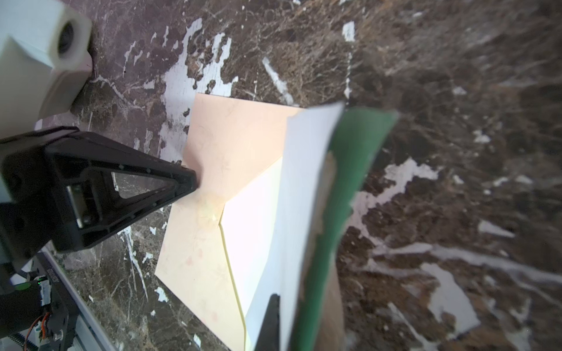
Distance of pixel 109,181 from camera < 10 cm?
No
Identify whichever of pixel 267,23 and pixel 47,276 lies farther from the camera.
pixel 47,276
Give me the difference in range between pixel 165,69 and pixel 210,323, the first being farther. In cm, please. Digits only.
5.2
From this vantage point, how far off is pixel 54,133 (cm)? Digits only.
13.7
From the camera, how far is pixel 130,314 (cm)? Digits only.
20.5
